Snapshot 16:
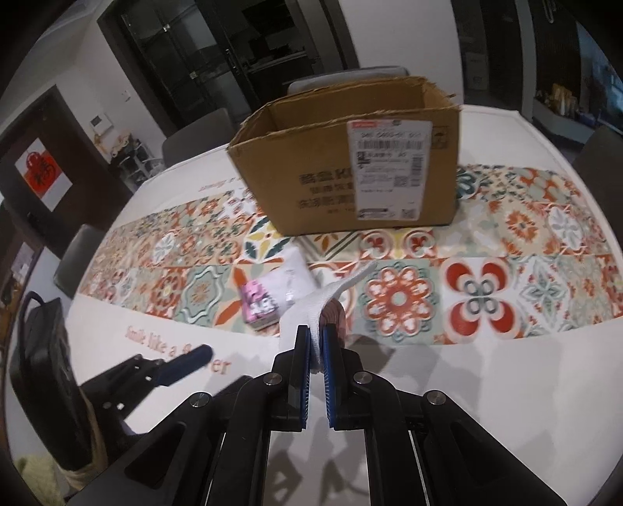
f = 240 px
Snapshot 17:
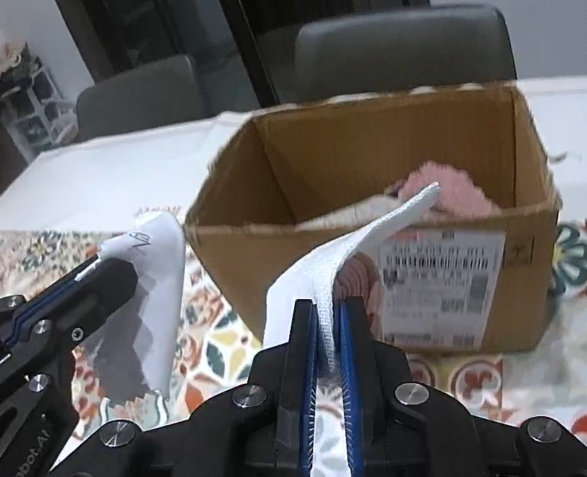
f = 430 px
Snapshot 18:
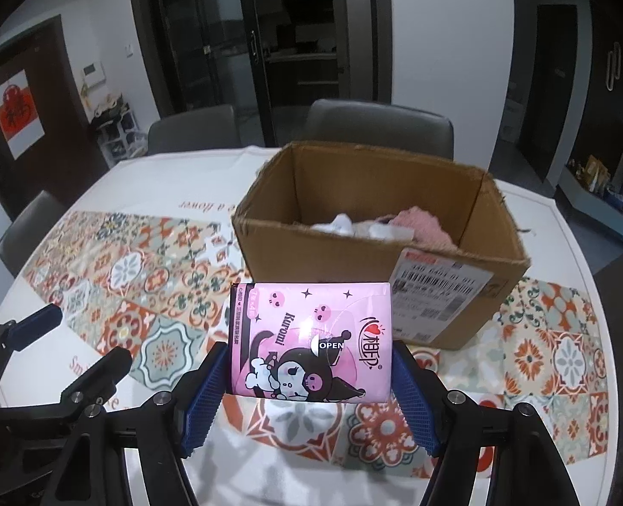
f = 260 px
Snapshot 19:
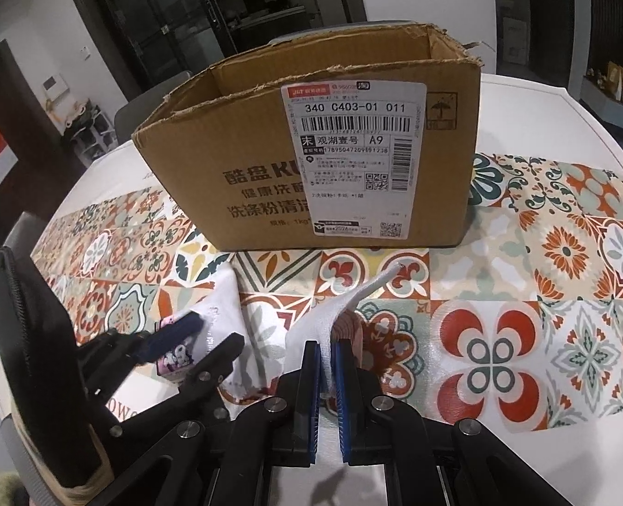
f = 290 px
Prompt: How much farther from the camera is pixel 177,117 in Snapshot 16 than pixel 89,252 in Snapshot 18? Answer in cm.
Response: 100.1 centimeters

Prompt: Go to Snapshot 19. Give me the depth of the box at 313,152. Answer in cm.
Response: 16.5 centimeters

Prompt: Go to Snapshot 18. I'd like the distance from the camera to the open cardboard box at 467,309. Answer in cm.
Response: 19.3 centimeters

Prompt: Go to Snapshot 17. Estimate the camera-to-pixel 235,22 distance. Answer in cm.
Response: 155.5 centimeters

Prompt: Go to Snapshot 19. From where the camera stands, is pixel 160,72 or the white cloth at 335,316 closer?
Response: the white cloth at 335,316

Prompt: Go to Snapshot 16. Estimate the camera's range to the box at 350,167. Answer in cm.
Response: 21.9 centimeters

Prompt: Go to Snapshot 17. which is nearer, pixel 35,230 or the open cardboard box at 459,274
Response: the open cardboard box at 459,274

